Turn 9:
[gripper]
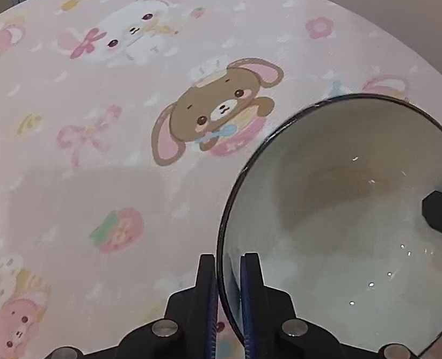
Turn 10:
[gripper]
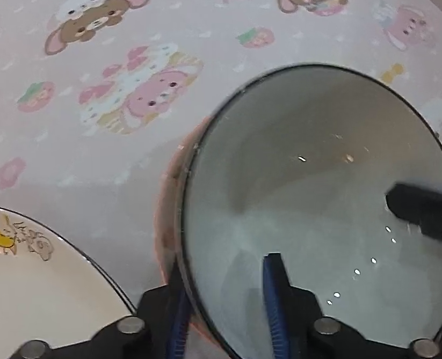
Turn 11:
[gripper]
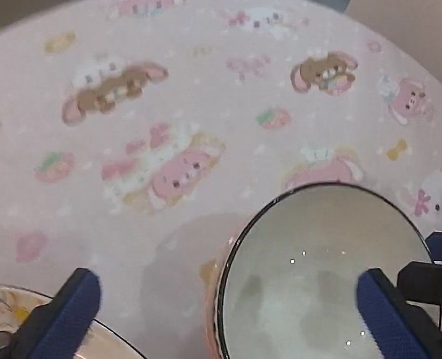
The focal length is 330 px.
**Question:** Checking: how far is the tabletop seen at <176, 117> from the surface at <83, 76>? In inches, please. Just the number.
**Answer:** 3.8

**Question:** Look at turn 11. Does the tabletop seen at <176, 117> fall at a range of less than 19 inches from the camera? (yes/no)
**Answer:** yes

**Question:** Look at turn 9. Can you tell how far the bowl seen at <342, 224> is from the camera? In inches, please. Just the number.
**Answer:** 6.2

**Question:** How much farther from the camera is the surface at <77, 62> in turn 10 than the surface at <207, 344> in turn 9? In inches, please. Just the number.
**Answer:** 6.0

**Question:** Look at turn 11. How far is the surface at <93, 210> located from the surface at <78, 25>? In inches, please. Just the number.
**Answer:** 8.1

